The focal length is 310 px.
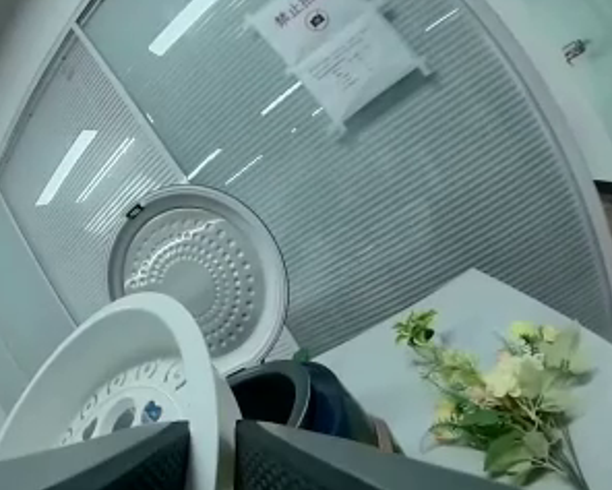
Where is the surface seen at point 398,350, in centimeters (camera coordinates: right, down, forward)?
(19.8, 21.4, 65.0)

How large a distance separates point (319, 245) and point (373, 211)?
0.664 ft

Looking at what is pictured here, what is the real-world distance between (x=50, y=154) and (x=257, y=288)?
149.0 cm

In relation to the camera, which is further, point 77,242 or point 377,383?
point 77,242

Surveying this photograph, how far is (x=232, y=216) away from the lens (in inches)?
14.54

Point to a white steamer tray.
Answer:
[98,381]

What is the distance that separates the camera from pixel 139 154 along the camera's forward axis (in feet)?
3.577

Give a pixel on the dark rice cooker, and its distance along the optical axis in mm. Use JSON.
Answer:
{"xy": [311, 400], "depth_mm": 235}

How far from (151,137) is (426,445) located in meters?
1.222

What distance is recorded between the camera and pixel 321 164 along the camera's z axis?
1.010 m

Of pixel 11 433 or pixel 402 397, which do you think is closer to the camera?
pixel 11 433

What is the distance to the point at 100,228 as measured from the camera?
120.1 cm

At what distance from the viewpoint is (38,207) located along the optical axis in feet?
4.114

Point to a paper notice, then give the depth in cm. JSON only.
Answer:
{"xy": [331, 44], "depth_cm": 90.6}

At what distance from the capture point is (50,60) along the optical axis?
3.428 feet

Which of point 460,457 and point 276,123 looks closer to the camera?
point 460,457

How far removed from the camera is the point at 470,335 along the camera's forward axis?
0.553 metres

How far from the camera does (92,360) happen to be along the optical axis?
0.151 m

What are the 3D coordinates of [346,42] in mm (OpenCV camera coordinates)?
(149, -609, 899)

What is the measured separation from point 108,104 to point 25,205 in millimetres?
838
